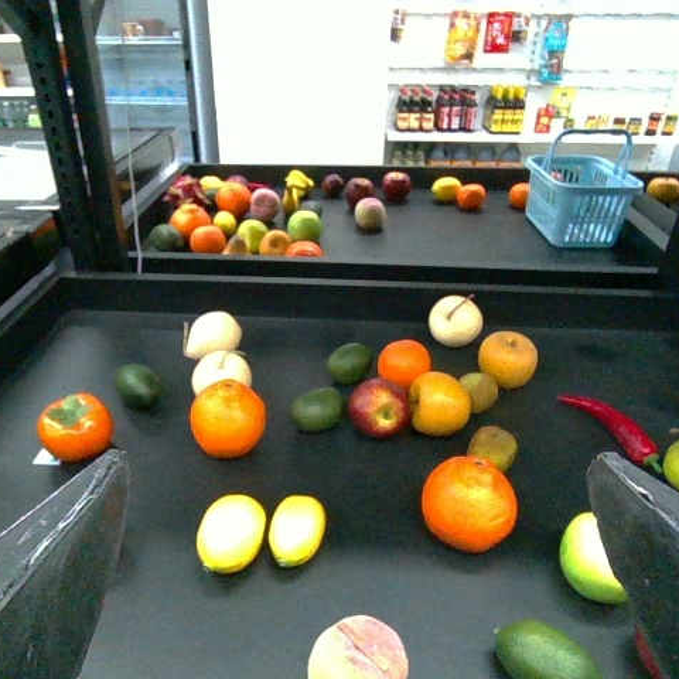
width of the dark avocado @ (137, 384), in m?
Roughly 0.077m.
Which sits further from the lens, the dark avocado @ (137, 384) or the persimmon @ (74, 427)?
That would be the dark avocado.
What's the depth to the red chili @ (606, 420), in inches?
The camera is 30.9in from the red chili @ (606, 420).
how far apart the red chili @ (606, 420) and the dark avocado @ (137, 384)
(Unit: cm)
Roughly 66.5cm.
